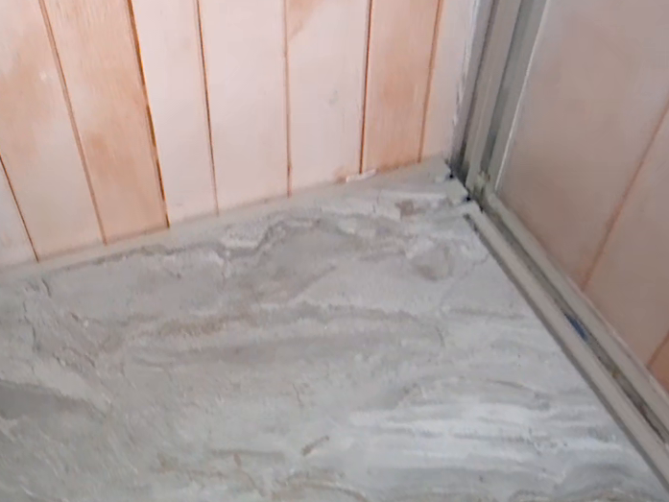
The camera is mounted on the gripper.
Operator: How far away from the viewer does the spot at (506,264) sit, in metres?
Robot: 0.60 metres
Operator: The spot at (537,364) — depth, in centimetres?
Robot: 53 centimetres
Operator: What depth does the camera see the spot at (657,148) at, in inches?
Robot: 21 inches
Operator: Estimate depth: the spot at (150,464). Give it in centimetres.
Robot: 45 centimetres
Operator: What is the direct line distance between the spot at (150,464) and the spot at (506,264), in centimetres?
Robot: 31 centimetres
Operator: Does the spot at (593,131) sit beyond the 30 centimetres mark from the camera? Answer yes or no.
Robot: yes
